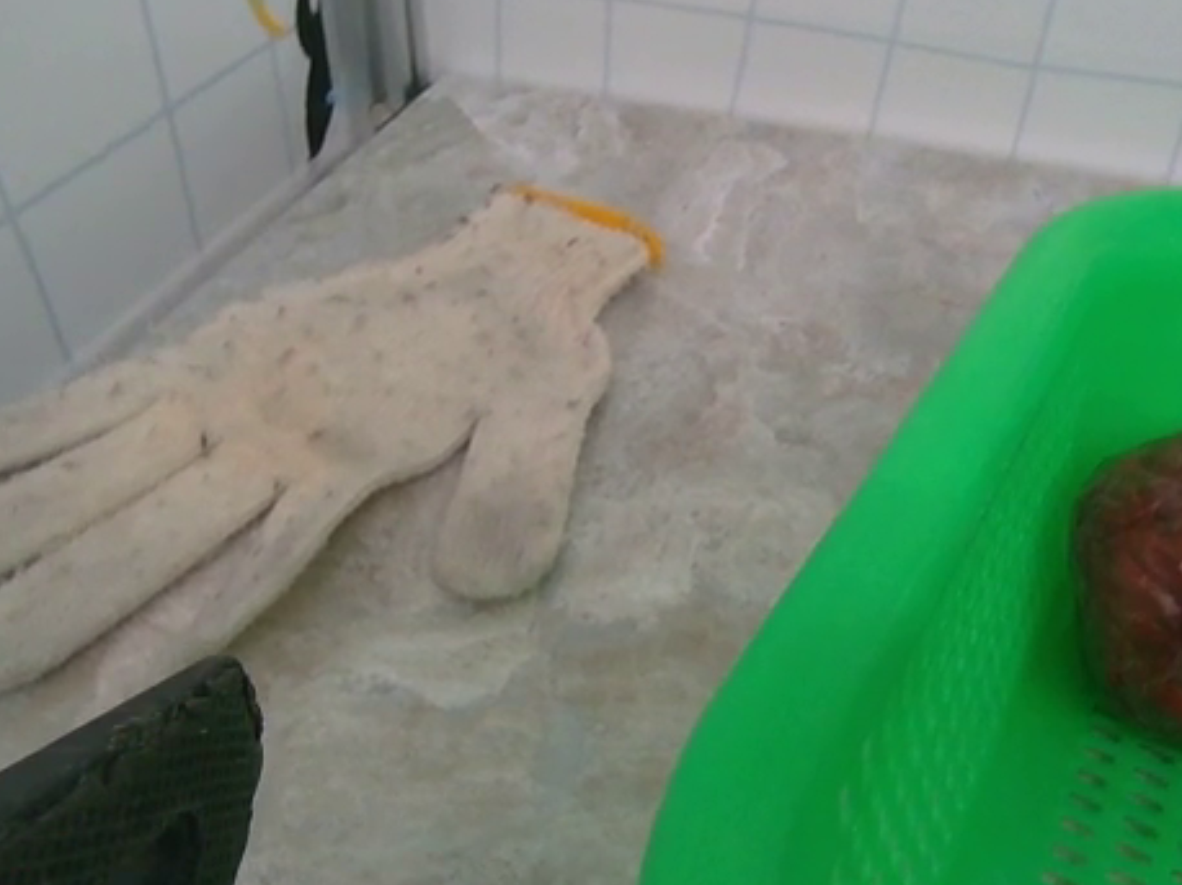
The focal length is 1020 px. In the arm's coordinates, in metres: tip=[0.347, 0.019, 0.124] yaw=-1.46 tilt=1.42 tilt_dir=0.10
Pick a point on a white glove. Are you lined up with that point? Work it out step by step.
White glove: at (295, 421)
Going straight down, the gripper lands at: (722, 861)
Offset right in the picture ≈ -0.117 m
Offset up in the picture ≈ 0.162 m
Picture right, in the arm's axes = (cos(yaw), sin(yaw)) = (cos(-1.46), sin(-1.46)) = (0.111, -0.994)
Picture up, in the arm's axes = (-sin(yaw), cos(yaw)) = (0.994, 0.111)
Move = offset right · picture right + offset up · picture up = -0.117 · (0.111, -0.994) + 0.162 · (0.994, 0.111) = (0.148, 0.134) m
Target = tip + move = (0.347, 0.019) + (0.148, 0.134) = (0.495, 0.153) m
Distance to move = √(0.148² + 0.134²) = 0.200 m
Lined up (within 0.02 m)? 0.200 ≥ 0.02, so no
